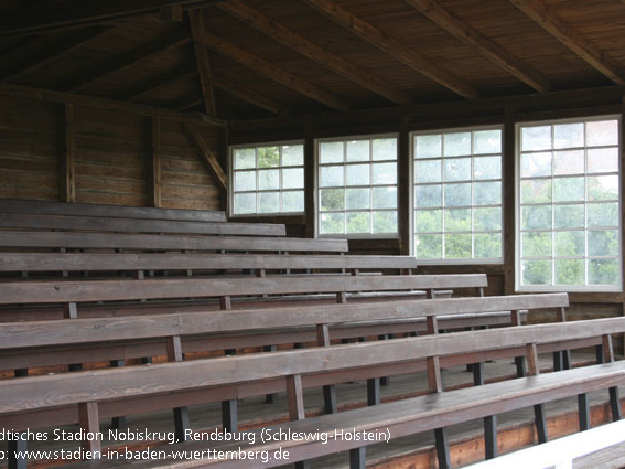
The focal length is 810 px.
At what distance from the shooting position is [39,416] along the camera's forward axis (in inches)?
92.6

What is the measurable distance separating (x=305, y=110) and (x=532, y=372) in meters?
5.96

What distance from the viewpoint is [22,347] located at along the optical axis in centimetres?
259

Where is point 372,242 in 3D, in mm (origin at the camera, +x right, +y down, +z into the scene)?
(656, 85, 8886)

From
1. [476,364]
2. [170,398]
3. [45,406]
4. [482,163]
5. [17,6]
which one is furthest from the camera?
[482,163]

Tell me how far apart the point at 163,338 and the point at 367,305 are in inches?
36.3

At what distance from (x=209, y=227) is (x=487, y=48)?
2985 millimetres

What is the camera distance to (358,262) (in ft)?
17.3

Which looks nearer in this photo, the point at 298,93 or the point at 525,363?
the point at 525,363

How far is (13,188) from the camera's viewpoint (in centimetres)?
781

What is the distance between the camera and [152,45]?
794cm

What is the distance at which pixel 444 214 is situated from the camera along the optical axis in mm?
8600

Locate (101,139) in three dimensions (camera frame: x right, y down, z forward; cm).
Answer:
(-222, -100, 854)

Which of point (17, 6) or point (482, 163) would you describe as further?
point (482, 163)

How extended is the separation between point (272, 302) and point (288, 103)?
501 centimetres

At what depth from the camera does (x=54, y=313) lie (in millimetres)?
3592

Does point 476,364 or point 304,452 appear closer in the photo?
point 304,452

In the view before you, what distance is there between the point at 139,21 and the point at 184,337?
4.87m

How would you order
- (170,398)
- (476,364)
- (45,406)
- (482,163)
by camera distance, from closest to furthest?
(45,406), (170,398), (476,364), (482,163)

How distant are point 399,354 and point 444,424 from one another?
350 millimetres

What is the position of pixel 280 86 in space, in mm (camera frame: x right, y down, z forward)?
(-354, -1637, 8948)

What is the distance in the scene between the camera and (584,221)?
7884mm

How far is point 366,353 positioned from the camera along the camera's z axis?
3007 mm
